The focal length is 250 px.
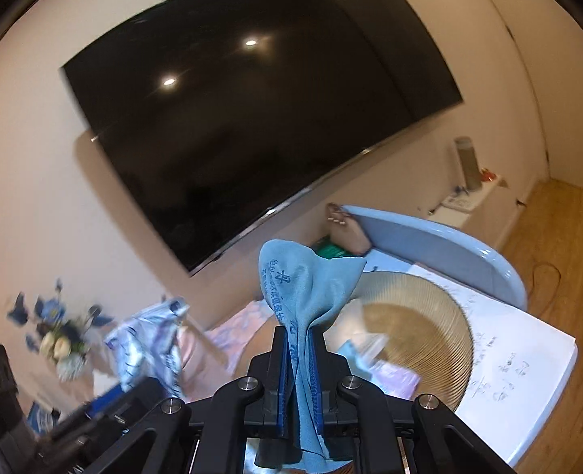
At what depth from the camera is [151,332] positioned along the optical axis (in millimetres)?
151

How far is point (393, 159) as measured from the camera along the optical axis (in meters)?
0.713

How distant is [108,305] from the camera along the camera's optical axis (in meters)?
0.462

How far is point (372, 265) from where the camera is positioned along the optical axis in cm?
48.0

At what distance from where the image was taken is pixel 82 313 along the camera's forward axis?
0.411 m

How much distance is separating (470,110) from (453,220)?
65.2 centimetres

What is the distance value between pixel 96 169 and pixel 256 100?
36.7cm

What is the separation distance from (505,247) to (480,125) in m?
0.693

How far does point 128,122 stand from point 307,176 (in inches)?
14.44

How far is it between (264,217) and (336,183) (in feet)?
0.866

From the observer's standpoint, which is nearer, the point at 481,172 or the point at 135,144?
the point at 135,144

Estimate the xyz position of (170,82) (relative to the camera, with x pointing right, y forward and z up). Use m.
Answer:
(-0.222, 0.359, 0.295)

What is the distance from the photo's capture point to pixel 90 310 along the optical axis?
1.364ft

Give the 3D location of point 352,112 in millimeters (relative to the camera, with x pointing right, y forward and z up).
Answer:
(135, 505, 286)

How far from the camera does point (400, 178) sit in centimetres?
73.9

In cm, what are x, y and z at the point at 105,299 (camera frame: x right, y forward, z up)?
(-44.1, 45.6, -13.2)

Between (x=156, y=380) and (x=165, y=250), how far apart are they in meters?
0.428

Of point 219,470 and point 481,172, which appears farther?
point 481,172

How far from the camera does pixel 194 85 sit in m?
0.377

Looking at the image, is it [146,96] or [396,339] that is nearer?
[396,339]

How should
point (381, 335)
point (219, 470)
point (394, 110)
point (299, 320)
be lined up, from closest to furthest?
1. point (219, 470)
2. point (299, 320)
3. point (381, 335)
4. point (394, 110)

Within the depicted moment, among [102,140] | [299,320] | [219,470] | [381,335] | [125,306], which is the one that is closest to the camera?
[219,470]

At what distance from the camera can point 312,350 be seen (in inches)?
3.98
